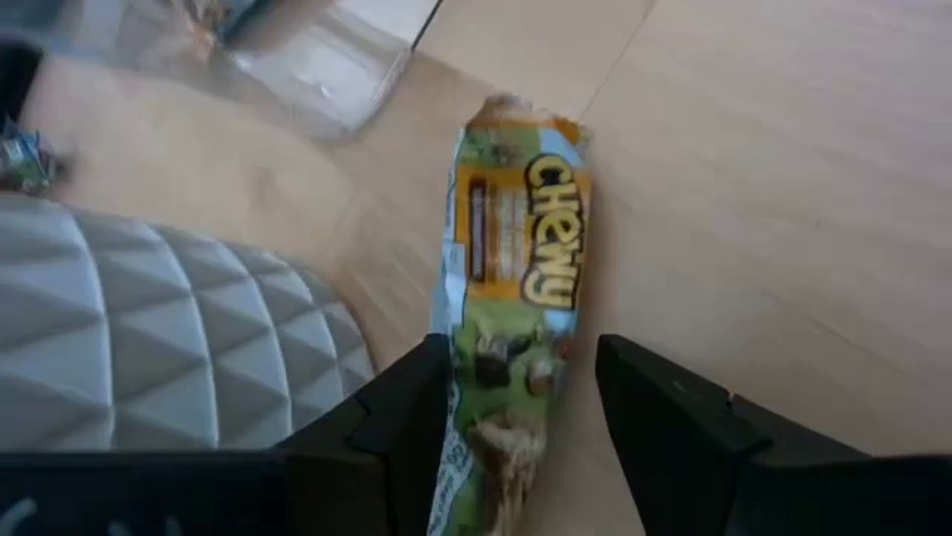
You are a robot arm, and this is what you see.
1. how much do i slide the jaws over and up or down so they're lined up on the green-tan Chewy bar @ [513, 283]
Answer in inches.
left by 0.1 inches, then up by 0.6 inches
